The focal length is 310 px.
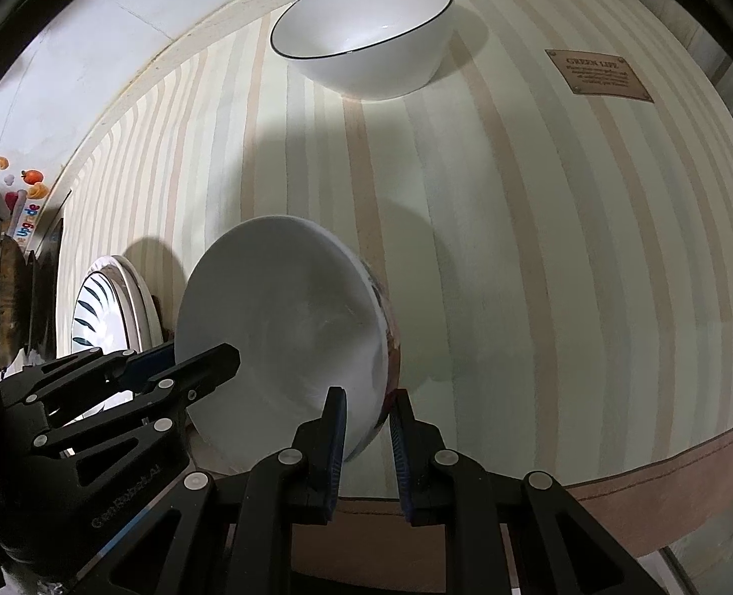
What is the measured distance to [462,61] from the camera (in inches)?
5.73

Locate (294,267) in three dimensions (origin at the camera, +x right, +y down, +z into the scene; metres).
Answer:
(-0.033, -0.014, 0.137)

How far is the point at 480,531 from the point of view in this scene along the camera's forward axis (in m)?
0.05

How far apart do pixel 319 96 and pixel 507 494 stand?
0.753 feet

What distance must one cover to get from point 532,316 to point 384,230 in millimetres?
84

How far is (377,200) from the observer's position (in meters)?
0.16

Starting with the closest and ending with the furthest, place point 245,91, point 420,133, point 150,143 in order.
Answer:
point 420,133 < point 245,91 < point 150,143

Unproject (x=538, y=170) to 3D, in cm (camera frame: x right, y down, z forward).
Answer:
(8.7, -6.6, 13.0)

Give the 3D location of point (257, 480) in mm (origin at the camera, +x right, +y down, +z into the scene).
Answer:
(-26, 43, 60)

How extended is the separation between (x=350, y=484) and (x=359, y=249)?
0.13 m

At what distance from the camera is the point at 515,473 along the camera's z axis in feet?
0.40

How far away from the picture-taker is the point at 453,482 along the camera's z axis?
62mm

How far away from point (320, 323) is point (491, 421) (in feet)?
0.32

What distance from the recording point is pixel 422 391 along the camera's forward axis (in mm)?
142

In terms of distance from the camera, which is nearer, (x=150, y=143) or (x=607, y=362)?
(x=607, y=362)

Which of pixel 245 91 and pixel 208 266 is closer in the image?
pixel 208 266

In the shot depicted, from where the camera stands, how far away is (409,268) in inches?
5.85

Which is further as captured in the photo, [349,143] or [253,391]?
[349,143]

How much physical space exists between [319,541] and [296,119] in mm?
281

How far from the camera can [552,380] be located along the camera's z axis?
0.12 meters

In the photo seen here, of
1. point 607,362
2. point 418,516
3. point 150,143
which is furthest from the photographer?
point 150,143

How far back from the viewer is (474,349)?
135 mm

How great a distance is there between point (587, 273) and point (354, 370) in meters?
0.12
